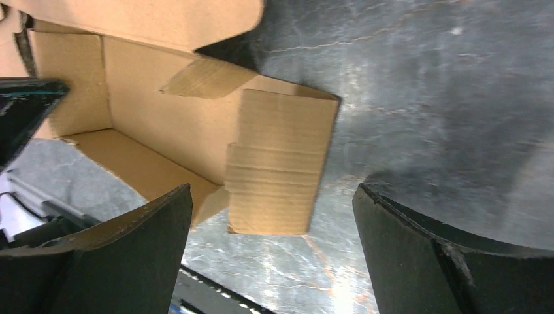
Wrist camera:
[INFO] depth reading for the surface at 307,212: 17 centimetres.
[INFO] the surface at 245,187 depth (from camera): 15 centimetres.
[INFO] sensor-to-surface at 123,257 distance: 8 centimetres.
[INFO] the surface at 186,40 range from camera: 12 centimetres.
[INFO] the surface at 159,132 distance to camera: 24 centimetres.
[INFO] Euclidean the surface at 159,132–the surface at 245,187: 12 centimetres.
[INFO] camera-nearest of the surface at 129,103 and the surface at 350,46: The surface at 350,46.
